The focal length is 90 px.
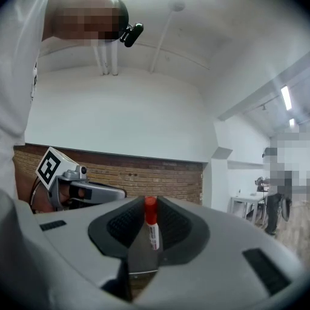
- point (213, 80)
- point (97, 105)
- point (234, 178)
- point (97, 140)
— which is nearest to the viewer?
point (97, 140)

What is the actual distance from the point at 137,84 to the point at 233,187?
9.035 feet

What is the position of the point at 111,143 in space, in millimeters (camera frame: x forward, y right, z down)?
(1000, -508, -131)

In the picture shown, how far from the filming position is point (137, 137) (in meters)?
1.097

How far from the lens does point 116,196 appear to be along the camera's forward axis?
0.158 metres

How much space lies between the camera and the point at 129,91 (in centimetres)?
120.2

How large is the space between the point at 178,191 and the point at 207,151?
770 millimetres

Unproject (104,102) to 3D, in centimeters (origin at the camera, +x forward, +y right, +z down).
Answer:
(106.7, -70.7, -73.8)

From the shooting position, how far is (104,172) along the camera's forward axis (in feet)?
3.422

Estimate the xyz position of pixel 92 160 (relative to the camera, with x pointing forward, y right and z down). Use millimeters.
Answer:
(1027, -794, 78)

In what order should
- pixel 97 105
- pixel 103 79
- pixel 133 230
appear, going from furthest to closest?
1. pixel 103 79
2. pixel 97 105
3. pixel 133 230

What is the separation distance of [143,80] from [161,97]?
49.4 centimetres

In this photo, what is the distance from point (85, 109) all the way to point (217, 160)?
2.093 m

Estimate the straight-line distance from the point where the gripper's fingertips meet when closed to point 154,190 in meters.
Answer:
1.142

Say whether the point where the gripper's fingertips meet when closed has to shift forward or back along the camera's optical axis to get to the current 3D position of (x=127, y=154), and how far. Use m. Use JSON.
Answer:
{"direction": "forward", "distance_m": 0.919}

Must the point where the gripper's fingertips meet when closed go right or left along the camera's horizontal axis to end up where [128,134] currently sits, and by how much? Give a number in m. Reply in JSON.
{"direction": "left", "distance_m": 0.310}

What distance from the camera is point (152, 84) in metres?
1.349

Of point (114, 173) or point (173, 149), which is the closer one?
point (114, 173)

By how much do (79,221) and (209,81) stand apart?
2238mm

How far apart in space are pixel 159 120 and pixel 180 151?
0.521 metres

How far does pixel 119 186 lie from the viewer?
106.4cm

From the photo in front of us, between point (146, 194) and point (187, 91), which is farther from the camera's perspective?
point (187, 91)

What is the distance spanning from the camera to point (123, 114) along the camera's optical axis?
1107 mm

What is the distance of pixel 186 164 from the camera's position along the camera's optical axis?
1370 mm

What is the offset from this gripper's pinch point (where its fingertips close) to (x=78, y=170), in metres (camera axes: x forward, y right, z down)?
(0.072, -0.173, -0.011)

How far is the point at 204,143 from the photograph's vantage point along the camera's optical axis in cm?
137.0

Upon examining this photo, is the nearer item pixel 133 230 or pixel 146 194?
pixel 133 230
